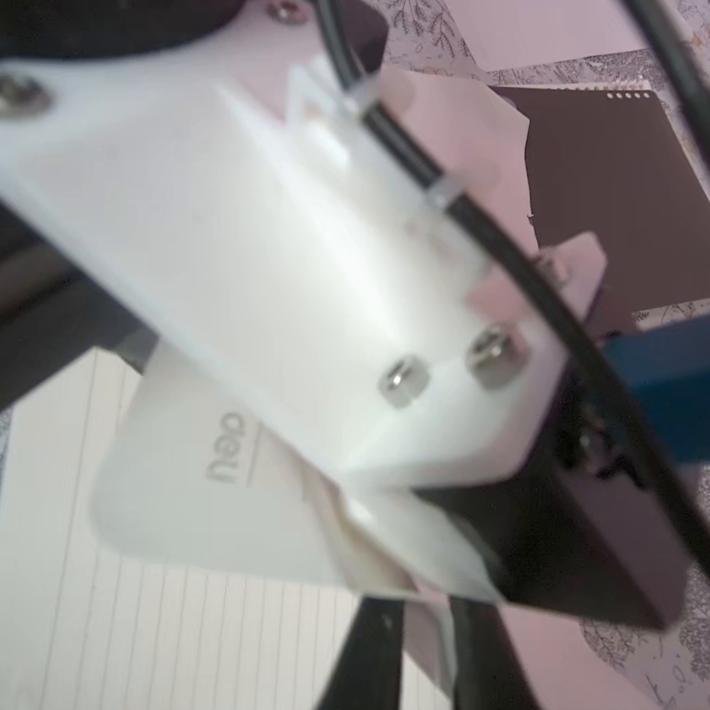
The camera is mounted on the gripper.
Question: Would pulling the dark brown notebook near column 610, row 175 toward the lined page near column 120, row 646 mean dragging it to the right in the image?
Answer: No.

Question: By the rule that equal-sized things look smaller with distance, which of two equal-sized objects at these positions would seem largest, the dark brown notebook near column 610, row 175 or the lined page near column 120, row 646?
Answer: The lined page.

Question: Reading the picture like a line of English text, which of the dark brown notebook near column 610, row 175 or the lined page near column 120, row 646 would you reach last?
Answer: The dark brown notebook.

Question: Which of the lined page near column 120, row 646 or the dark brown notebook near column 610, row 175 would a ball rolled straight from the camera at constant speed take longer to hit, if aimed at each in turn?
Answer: The dark brown notebook.

